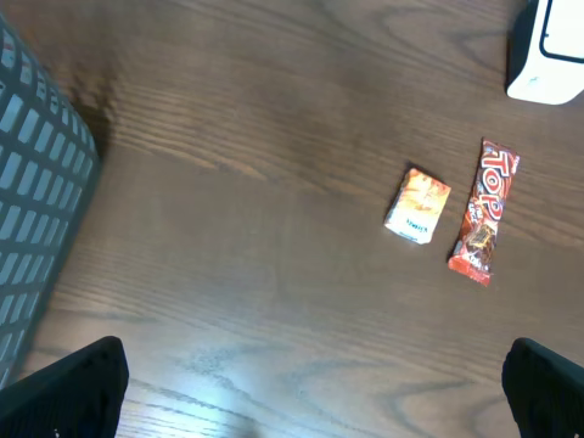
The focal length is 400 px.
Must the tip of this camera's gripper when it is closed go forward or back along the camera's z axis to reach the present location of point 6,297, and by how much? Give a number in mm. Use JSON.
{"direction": "forward", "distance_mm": 252}

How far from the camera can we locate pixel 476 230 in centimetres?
46.2

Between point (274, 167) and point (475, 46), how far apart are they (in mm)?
320

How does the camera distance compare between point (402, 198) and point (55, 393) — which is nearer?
point (55, 393)

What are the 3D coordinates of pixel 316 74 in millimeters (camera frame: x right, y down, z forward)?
(32, -183, 501)

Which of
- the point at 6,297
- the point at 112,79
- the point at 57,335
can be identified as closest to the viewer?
the point at 6,297

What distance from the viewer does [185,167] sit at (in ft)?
1.555

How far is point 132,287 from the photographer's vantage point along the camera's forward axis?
0.450m

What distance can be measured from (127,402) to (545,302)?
500 mm

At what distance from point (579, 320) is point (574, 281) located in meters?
0.048

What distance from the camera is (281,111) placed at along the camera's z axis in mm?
491

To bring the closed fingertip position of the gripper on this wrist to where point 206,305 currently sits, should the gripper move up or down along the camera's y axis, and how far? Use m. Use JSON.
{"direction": "down", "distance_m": 0.064}

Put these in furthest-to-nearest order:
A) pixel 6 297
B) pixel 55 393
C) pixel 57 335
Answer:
pixel 57 335 > pixel 6 297 > pixel 55 393

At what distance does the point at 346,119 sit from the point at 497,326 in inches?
12.28

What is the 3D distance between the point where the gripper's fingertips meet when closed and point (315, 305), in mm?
367

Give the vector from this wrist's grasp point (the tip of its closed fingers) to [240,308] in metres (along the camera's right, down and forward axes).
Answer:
(-0.062, 0.067, 0.356)

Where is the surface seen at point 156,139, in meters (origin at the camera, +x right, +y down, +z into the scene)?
(-0.160, -0.095, 0.478)

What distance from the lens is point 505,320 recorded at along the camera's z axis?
46.1cm

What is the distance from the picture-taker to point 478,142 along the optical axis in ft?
1.626

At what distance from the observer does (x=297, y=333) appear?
45.0 cm

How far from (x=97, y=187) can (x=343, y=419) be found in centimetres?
38.4

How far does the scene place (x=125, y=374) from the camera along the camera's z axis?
0.328 feet

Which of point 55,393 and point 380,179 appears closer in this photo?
point 55,393

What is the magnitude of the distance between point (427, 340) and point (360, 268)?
0.115 metres

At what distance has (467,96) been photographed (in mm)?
505

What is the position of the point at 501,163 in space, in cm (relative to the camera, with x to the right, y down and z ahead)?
(26.0, -6.9, 47.4)

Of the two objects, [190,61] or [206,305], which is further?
[190,61]
